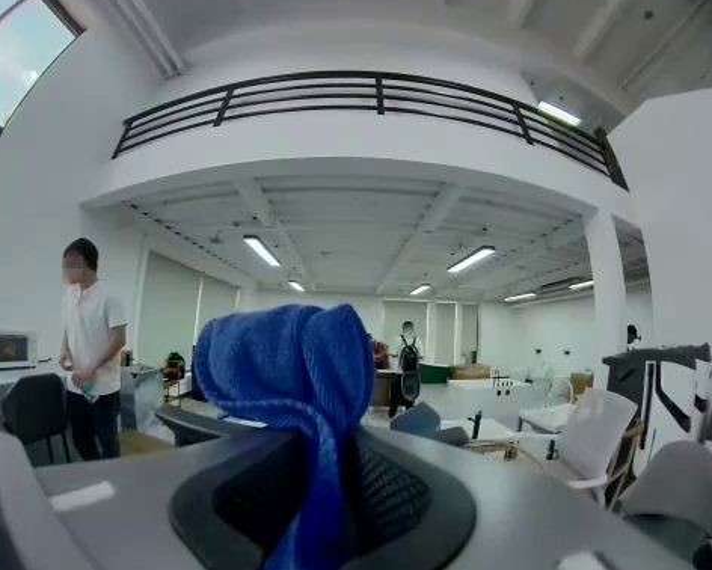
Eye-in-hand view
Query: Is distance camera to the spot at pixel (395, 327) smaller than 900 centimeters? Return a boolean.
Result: true
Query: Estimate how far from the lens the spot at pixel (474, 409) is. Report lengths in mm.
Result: 3452 millimeters
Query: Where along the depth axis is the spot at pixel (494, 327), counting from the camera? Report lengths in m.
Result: 5.967 meters
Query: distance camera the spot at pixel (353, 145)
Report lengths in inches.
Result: 62.0 inches
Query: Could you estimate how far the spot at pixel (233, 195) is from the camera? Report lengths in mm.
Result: 2338 millimeters
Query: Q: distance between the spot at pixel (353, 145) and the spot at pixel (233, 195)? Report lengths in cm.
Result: 157.5 centimeters
